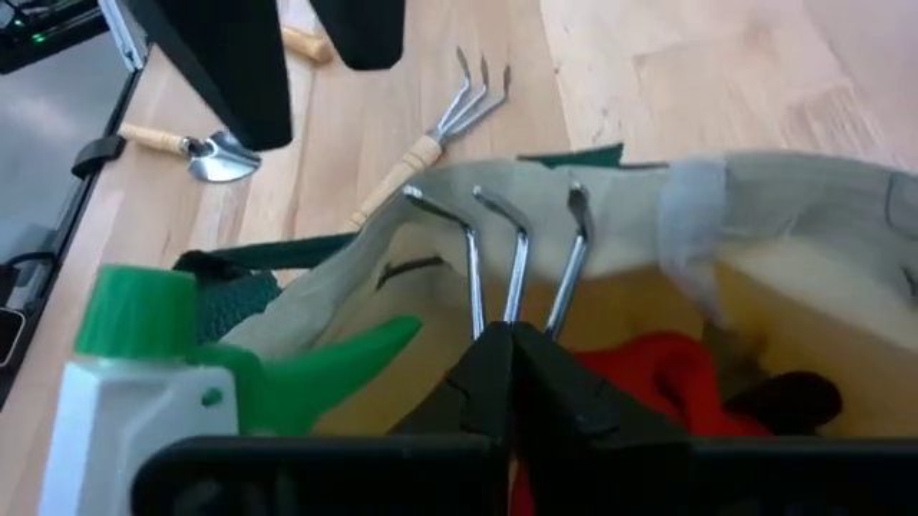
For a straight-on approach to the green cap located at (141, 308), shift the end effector six centimetres to the left and two centimetres up.
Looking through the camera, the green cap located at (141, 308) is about eight centimetres away.
